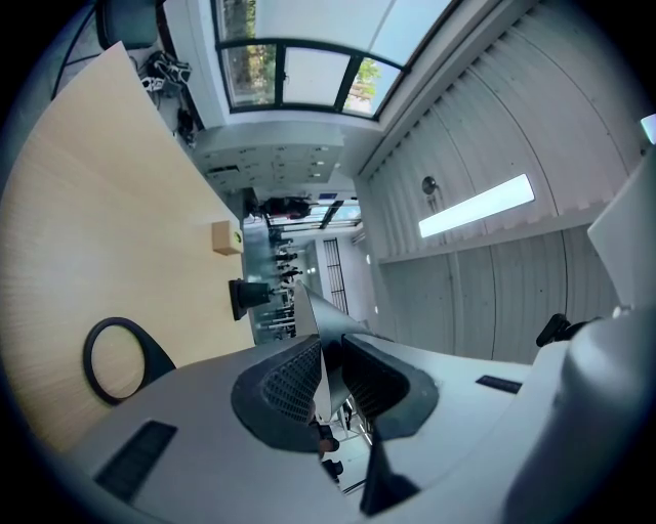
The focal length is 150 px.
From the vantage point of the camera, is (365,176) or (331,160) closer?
(331,160)

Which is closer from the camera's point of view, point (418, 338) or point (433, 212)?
point (433, 212)

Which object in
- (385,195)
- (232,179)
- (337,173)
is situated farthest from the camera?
(337,173)

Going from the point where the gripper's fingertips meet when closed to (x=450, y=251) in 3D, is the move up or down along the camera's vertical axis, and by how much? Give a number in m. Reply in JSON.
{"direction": "up", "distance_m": 0.146}

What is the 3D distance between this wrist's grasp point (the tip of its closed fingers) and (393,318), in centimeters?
321.2

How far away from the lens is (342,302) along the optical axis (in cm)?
451.6

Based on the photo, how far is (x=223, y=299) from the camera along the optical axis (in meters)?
0.57

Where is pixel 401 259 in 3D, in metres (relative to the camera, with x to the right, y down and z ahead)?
(1.066, -0.009, 2.219)

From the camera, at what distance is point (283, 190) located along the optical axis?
326.2 cm

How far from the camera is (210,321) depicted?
432mm

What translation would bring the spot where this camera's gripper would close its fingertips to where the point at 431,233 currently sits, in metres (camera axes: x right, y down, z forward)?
(1.053, -0.330, 1.355)

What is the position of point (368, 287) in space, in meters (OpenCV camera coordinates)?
(1.195, 0.849, 4.747)

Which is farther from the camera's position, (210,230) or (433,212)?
(433,212)

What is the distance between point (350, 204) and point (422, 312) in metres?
3.47

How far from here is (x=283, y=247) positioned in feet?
14.33

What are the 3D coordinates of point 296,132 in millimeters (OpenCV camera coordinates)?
(-401, -1534, 1539)

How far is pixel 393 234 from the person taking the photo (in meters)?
2.63

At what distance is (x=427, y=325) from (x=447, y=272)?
919mm

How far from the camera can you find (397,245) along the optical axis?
255.7 cm

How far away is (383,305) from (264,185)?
2986mm

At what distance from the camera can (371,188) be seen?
3057mm

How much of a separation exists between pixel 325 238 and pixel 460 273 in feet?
11.88

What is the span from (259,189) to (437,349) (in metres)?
4.37

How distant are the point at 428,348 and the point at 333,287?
2.95m

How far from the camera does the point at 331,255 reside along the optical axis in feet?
15.11

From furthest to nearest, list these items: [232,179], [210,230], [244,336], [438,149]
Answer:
[232,179] → [438,149] → [244,336] → [210,230]

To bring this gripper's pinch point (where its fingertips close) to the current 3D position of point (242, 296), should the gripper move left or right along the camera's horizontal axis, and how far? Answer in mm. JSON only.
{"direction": "left", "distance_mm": 425}
